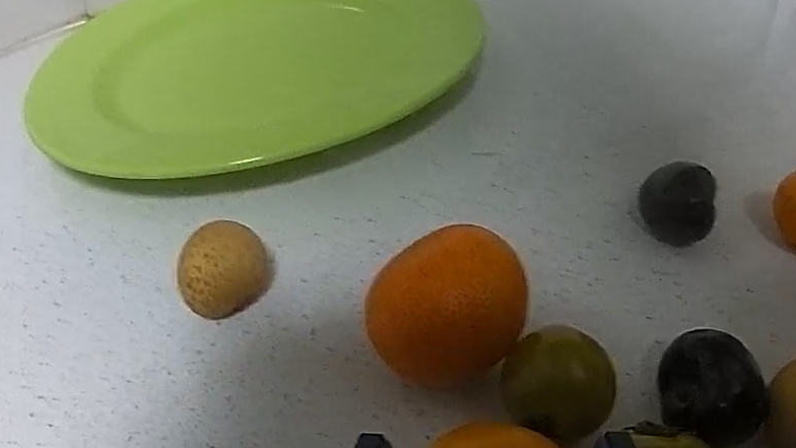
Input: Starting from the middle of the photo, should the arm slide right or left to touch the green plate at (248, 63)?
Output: Left.
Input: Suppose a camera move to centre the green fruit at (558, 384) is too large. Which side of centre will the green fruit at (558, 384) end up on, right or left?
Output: Left.
